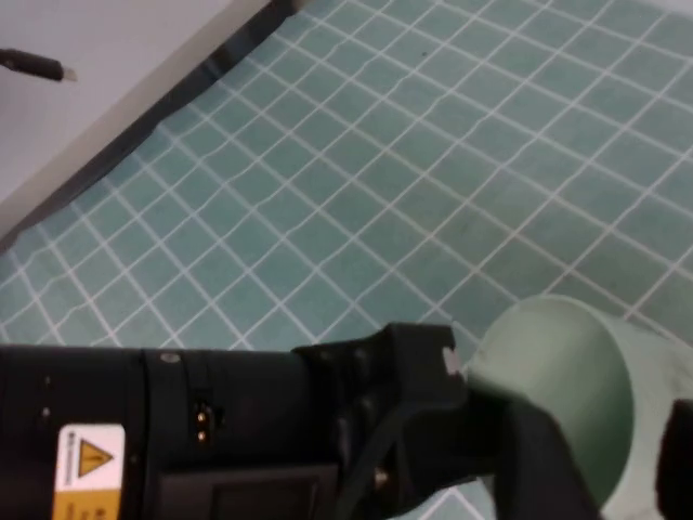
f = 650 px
Question: distance from camera to the yellow warning-triangle sticker located at (89, 465)?
Answer: 0.16 m

Question: distance from camera to point (196, 163)?
Answer: 0.63 m

Question: distance from camera to point (17, 456)?
Answer: 0.15 m

Question: distance from camera to point (142, 300)?
Answer: 0.57 m

Question: distance from camera to point (78, 415)?
Answer: 0.16 m

Question: distance from camera to point (348, 129)?
Answer: 0.60 m

Question: What depth does the camera see point (90, 216) at?
Answer: 0.65 m

